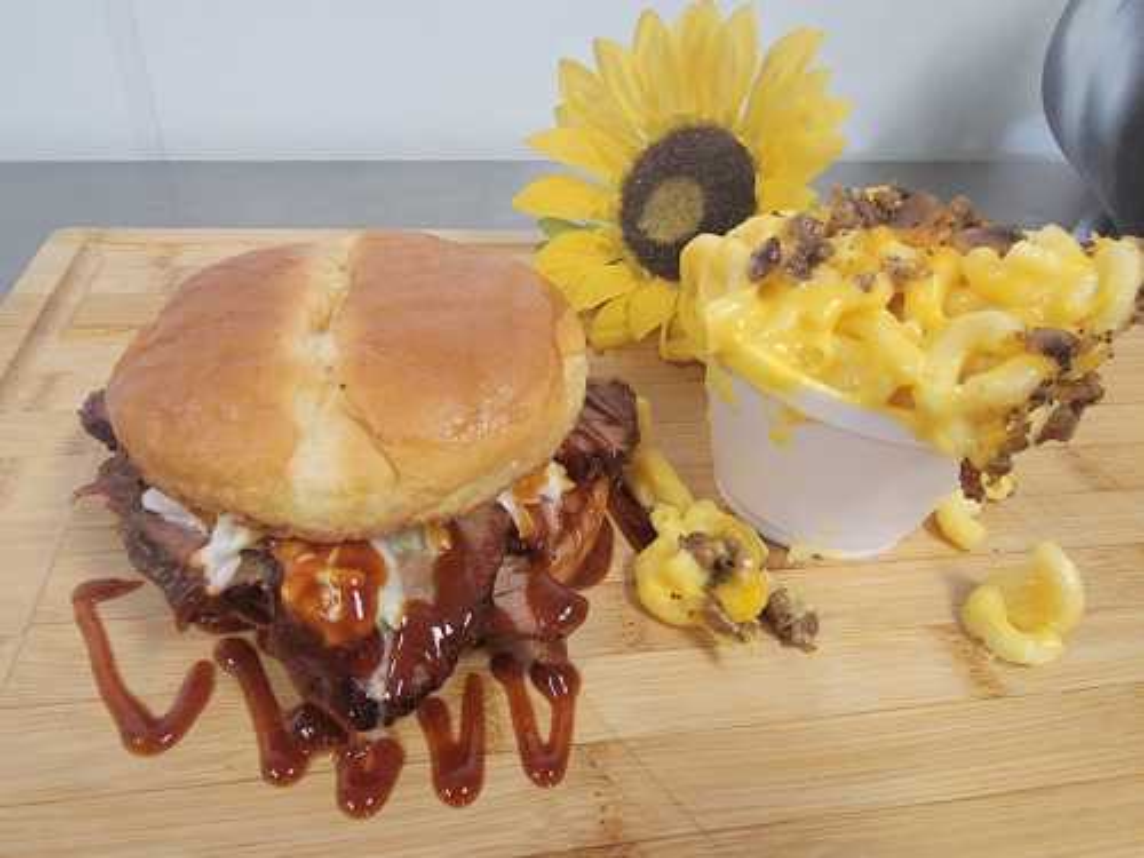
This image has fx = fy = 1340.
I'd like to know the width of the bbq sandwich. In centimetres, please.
13.0 centimeters
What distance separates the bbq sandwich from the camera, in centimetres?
29.8 centimeters
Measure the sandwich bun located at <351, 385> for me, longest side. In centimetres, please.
11.0 centimeters
